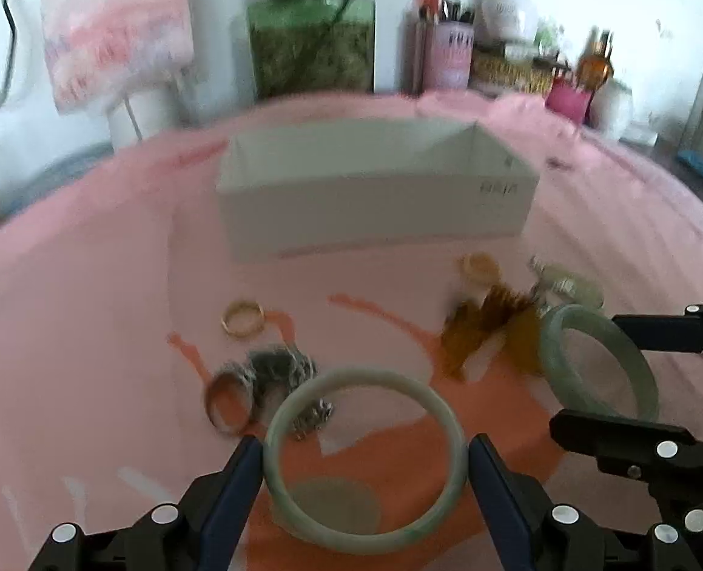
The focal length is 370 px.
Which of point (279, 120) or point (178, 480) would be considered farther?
point (279, 120)

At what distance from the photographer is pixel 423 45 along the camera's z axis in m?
0.359

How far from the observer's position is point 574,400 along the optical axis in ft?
0.388

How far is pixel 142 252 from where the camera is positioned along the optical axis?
22.1 cm

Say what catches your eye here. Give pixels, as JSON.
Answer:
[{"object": "pale green bangle", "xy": [366, 460]}, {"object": "gold ring", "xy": [244, 318]}]

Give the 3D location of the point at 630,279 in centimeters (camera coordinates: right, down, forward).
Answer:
(18.9, -1.2, 20.4)

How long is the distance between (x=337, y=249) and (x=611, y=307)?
0.553 ft

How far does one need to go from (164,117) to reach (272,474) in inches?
12.70

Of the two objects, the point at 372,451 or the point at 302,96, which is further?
the point at 302,96

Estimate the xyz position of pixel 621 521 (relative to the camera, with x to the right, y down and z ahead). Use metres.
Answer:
(0.110, 0.091, 0.098)

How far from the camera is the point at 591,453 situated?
0.329ft

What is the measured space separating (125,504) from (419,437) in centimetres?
12.4

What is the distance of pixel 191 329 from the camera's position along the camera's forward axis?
17.4cm

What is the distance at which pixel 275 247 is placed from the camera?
0.209 meters

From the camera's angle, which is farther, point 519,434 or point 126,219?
point 126,219

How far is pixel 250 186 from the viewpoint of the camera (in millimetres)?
182

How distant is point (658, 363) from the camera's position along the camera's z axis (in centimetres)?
15.4

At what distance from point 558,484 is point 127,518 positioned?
0.568ft
